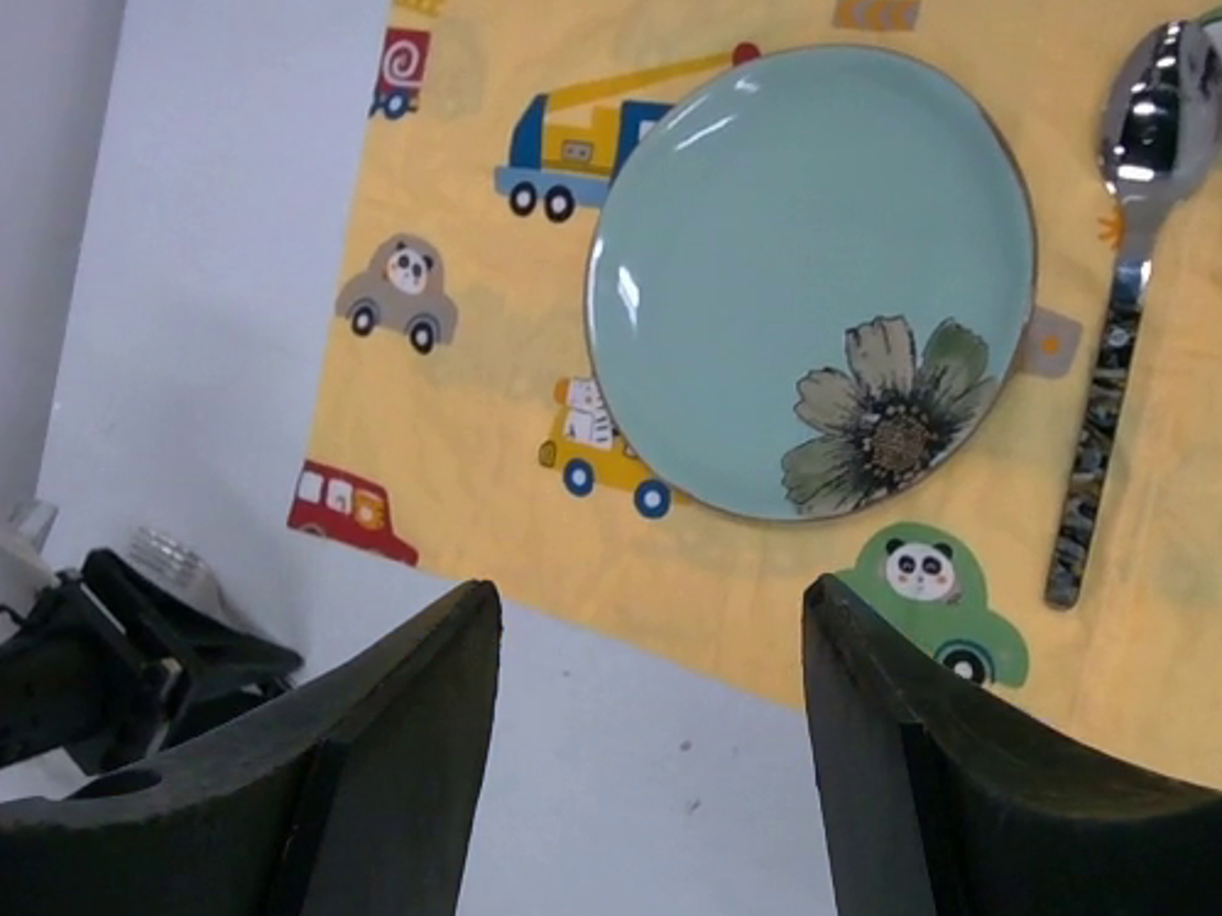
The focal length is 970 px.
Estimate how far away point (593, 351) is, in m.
0.440
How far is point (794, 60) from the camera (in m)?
0.407
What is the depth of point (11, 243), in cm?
64.6
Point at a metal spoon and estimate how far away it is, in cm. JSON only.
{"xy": [1159, 143], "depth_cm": 33.7}
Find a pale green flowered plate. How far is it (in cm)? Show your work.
Location: (816, 243)
Edges: (811, 47), (811, 518)
Span in the image = 518 - 47 = 471 px
Physical span ~ 19.6 cm
Distance = focal length * physical span / span in the image = 970 * 19.6 / 471 = 40.4 cm
